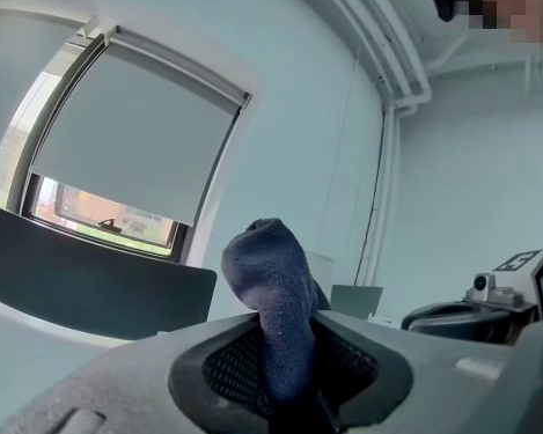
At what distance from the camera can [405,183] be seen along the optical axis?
47.39 inches

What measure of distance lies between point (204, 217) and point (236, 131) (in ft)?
1.223

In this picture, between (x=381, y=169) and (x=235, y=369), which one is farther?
(x=381, y=169)

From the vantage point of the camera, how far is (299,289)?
0.303 ft

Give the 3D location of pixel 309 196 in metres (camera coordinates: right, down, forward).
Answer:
(0.178, -0.099, 0.803)

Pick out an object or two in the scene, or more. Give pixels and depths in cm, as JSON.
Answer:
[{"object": "cloth", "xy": [270, 298], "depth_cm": 9.2}]

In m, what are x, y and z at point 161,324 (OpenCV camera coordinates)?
(-0.297, 0.275, 0.380)

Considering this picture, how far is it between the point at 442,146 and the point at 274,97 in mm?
1449

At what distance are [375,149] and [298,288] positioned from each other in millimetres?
1487

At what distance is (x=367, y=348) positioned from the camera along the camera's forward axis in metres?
0.056

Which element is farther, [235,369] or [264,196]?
[264,196]

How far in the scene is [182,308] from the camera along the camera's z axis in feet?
1.344

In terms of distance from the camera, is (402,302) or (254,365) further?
(402,302)

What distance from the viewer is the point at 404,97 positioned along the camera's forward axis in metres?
1.160

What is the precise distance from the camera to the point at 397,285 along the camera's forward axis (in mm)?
1040

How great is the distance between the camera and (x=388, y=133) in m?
1.216

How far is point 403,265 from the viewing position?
3.455 feet

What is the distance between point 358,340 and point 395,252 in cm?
141.5
